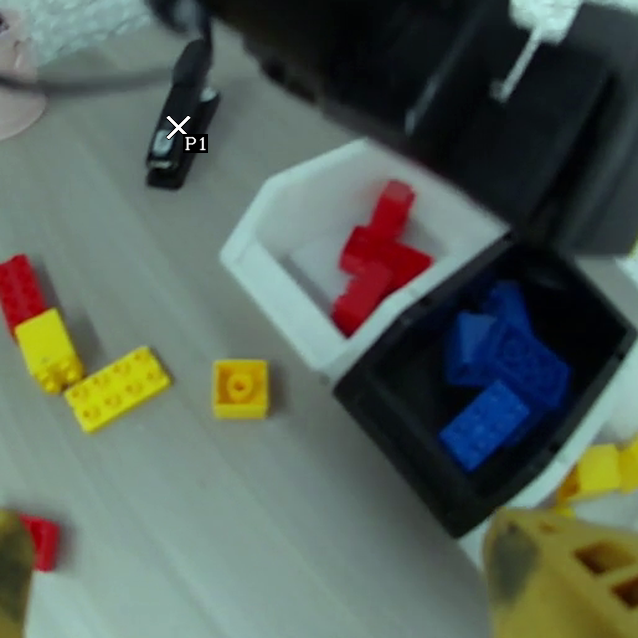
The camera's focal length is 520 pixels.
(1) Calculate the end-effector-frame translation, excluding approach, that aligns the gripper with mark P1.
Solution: Roughly 7.3 cm left and 1.7 cm up.
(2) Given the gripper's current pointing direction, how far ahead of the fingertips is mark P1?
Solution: That'd be 37.9 cm.
